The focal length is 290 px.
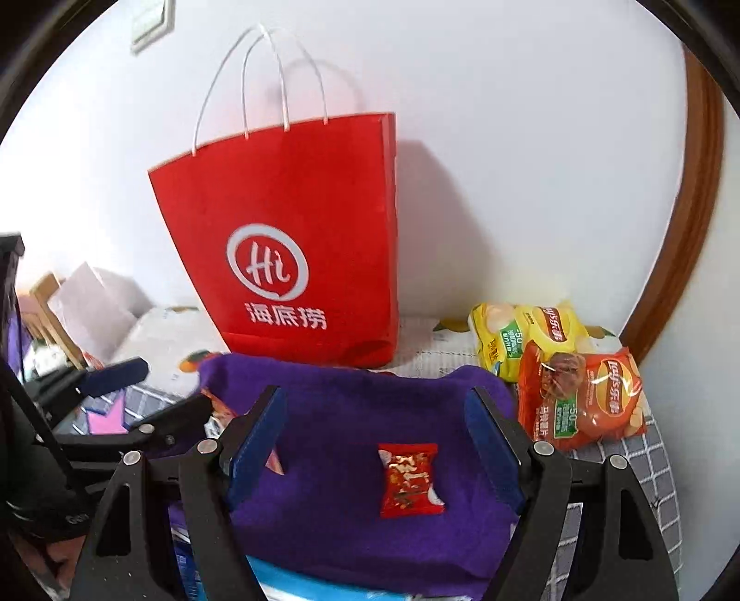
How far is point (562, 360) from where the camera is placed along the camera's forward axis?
249 mm

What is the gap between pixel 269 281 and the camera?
0.257m

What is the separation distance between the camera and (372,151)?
0.172m

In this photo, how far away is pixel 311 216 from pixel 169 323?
0.399 meters

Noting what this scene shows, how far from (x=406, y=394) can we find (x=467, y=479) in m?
0.109

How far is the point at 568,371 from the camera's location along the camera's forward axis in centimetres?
23.7

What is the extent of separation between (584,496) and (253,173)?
260 millimetres

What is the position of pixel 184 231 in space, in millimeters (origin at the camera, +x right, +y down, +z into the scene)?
(-188, -81, 226)

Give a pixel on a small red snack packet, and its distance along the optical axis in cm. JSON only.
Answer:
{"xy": [410, 479], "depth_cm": 22.2}

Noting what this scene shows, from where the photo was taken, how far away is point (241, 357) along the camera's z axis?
31.7 cm

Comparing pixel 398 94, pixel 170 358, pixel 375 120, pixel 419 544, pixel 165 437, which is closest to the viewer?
pixel 165 437

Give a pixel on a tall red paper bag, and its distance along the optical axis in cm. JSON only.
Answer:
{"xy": [296, 241], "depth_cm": 22.3}

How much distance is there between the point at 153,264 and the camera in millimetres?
404

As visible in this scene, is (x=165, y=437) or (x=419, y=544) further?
(x=419, y=544)

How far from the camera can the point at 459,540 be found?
184 mm

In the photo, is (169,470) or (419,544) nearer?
(169,470)

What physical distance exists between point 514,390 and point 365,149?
11.11 inches

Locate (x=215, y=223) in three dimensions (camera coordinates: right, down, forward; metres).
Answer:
(-0.143, -0.081, 0.217)

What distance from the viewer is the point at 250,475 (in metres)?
0.071
